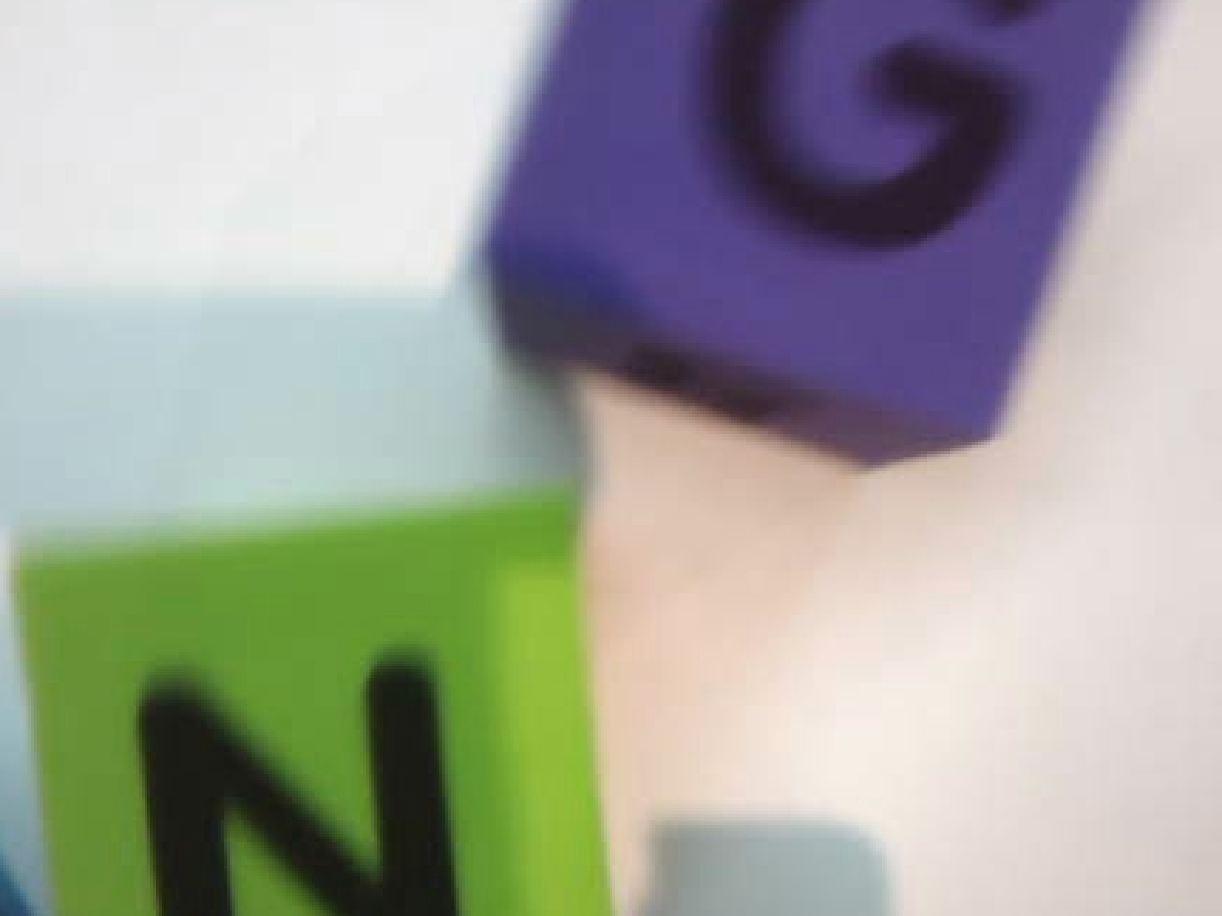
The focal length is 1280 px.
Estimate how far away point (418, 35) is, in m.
0.156
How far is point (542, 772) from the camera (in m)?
0.116
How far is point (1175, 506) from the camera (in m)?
0.167
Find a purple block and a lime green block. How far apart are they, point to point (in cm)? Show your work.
Purple block: pixel (795, 174), depth ~ 11.2 cm
Lime green block: pixel (279, 622), depth ~ 11.3 cm
Gap in the image plane ~ 6.0 cm
Depth gap = 11.3 - 11.2 = 0.1 cm
Straight-line distance = sqrt(gap in the image plane**2 + depth gap**2) = sqrt(6.0**2 + 0.1**2) = 6.0 cm
